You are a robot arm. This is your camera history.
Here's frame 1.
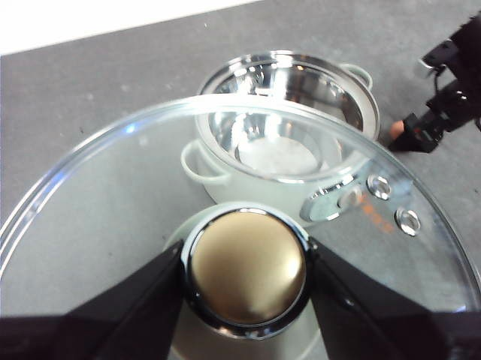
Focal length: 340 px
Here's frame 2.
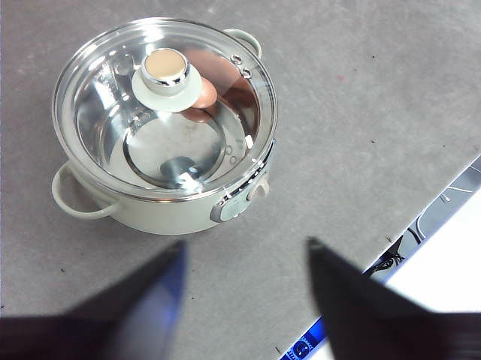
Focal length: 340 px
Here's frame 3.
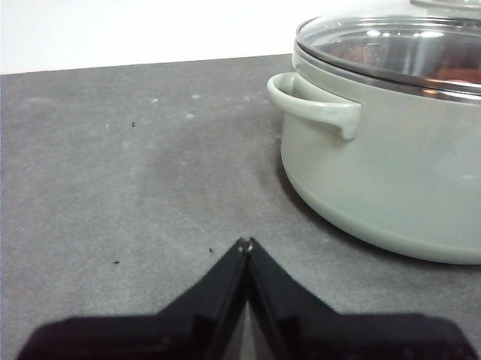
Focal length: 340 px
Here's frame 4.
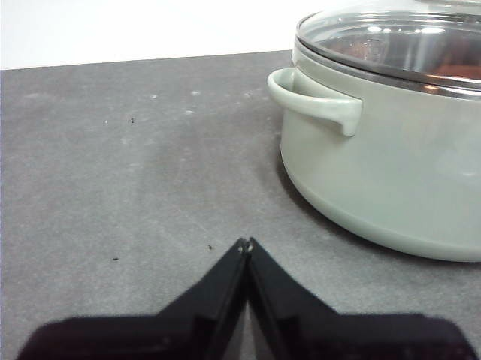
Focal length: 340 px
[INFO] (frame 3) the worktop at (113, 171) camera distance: 366 millimetres.
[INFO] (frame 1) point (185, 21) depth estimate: 790 millimetres.
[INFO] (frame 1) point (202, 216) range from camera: 125 millimetres.
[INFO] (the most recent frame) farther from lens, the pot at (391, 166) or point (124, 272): Point (124, 272).
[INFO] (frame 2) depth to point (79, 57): 386 millimetres.
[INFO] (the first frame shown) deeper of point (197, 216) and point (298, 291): Point (197, 216).
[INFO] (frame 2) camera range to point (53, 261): 426 millimetres.
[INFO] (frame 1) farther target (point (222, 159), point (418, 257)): Point (418, 257).
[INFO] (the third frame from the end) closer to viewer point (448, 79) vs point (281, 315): Point (281, 315).
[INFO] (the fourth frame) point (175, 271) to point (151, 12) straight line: 557 millimetres.
